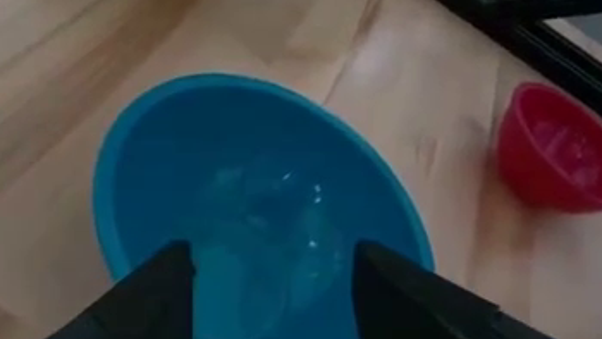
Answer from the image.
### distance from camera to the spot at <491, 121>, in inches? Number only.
19.9

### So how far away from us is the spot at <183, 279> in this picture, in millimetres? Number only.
88

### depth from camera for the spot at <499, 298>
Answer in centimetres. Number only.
37.2

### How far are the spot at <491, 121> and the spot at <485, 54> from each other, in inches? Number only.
4.3

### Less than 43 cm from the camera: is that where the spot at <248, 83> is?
Yes.

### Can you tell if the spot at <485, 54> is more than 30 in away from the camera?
No.

